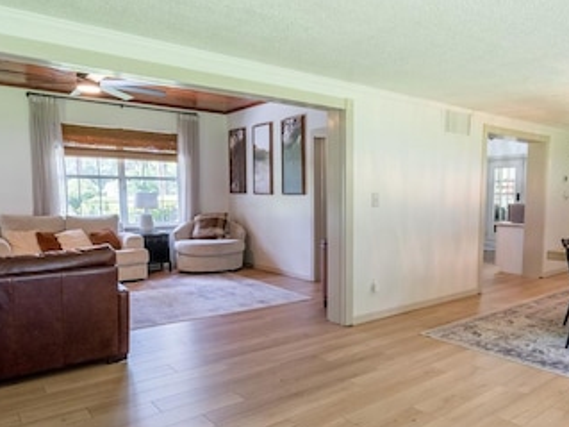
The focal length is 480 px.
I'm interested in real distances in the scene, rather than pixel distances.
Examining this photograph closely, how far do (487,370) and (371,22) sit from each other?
2.48 meters

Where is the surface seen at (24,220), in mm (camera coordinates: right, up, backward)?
(-3376, -128, -6931)

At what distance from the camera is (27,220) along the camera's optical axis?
695 cm

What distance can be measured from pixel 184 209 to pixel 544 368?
6.42 metres

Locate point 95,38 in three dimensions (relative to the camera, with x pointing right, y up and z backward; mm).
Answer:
(-1134, 1067, -3252)

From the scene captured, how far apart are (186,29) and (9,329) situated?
2.26 m

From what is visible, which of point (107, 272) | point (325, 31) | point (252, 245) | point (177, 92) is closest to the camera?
point (325, 31)

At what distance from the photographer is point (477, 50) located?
3.26 metres

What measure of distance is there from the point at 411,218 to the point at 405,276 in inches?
24.5

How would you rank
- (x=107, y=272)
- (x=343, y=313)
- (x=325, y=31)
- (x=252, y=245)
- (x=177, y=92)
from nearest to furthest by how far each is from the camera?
(x=325, y=31) < (x=107, y=272) < (x=343, y=313) < (x=177, y=92) < (x=252, y=245)

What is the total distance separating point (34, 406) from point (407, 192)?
368 centimetres

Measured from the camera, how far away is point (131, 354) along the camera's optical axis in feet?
13.1

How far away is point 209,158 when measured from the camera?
28.7ft

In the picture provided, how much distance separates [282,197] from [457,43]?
15.2 ft

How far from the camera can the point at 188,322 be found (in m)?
4.89

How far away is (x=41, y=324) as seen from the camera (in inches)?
138

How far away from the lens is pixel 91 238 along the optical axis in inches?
281

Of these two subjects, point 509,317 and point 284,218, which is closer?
point 509,317

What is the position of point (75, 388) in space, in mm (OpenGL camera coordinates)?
(-1349, -1168, -3327)

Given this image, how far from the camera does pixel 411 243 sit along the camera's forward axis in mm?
5067

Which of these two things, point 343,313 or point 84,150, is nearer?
point 343,313

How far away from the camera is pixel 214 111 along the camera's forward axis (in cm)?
860

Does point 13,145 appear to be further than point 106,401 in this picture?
Yes
